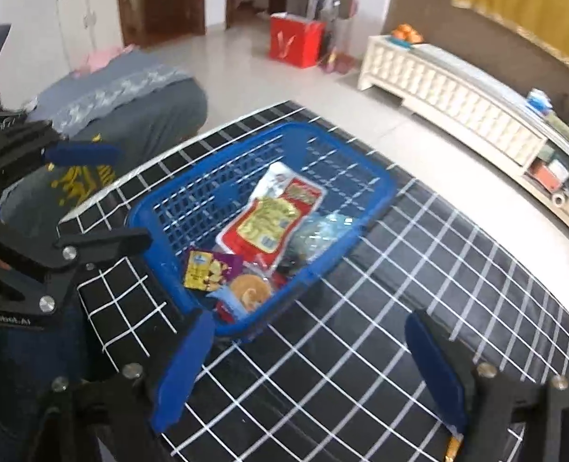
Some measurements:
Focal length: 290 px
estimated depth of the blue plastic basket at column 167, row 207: 11.7 in
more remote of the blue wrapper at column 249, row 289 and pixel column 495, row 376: the blue wrapper at column 249, row 289
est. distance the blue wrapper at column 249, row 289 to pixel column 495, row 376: 10.7 in
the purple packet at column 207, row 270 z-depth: 13.1 in
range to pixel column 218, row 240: 13.2 in
